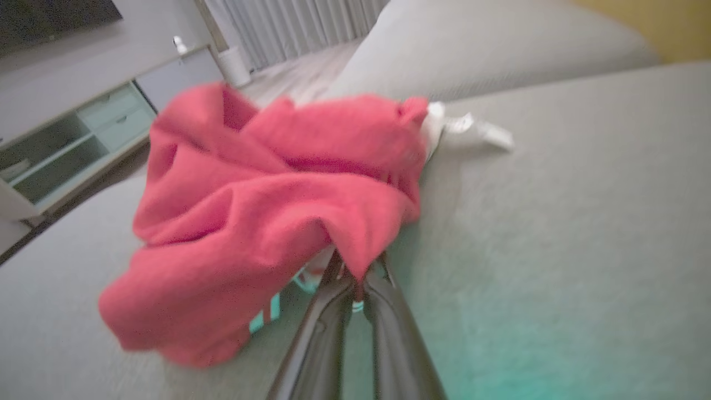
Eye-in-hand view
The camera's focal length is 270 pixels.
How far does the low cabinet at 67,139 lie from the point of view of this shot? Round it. Looks like 159 centimeters.
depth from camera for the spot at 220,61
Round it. Roughly 262 centimeters.
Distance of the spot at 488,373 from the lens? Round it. That's 10 centimeters.
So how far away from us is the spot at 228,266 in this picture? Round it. The spot at 228,266 sits about 9 centimeters away.
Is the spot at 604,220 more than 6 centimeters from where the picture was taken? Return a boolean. true
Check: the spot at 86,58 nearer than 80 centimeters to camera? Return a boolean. false
